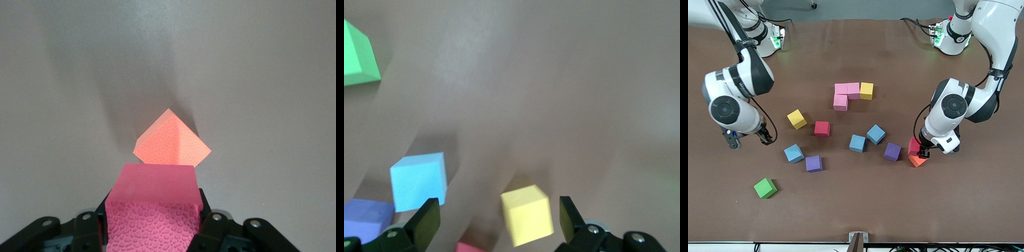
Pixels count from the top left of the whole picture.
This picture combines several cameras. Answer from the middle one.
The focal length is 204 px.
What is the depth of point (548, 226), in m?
0.316
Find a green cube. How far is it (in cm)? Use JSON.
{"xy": [356, 55], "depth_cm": 23.8}
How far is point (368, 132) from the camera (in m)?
0.299
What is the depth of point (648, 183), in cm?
43.1
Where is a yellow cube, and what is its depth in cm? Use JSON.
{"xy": [526, 214], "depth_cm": 30.5}
